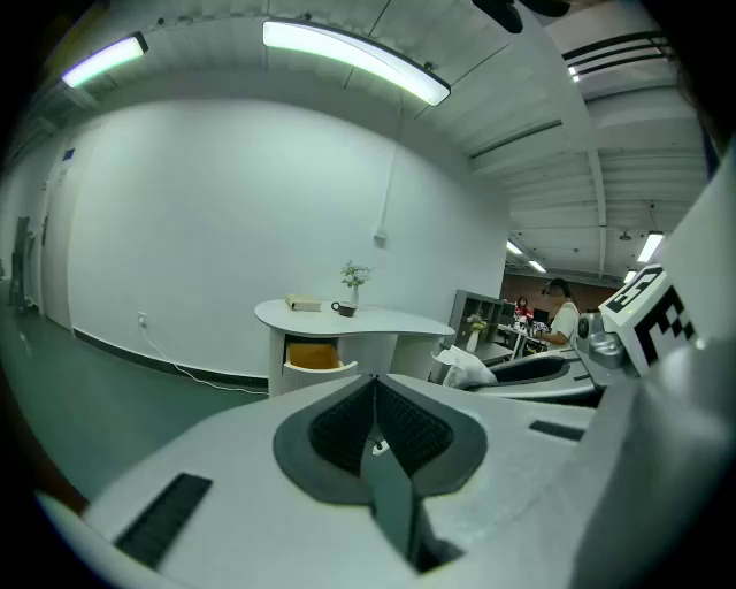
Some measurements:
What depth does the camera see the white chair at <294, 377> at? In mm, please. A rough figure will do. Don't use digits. four hundred eighty-six millimetres
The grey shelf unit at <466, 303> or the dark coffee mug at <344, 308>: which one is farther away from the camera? the grey shelf unit
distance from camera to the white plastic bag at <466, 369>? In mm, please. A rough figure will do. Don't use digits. one hundred twenty-nine millimetres
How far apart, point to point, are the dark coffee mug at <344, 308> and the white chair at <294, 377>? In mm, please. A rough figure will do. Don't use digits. four hundred ninety-eight millimetres
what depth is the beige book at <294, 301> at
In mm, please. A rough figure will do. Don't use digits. eight hundred forty-four millimetres
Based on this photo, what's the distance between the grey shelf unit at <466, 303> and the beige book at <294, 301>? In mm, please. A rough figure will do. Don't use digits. one thousand six hundred fifty-one millimetres
